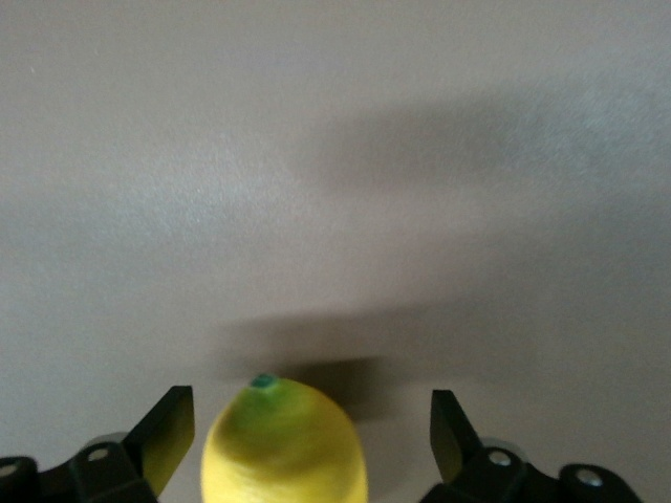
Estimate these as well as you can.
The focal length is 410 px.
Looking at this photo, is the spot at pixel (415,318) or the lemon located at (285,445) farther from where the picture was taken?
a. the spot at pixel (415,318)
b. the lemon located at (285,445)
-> a
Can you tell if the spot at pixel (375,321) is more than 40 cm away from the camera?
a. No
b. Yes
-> a
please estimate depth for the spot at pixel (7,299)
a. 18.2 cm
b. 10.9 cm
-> a
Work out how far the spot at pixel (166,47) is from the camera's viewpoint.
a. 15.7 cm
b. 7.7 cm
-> a
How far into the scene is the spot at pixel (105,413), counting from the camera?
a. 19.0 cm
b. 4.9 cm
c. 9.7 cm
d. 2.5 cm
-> a
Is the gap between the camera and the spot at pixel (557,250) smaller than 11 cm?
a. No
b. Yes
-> a
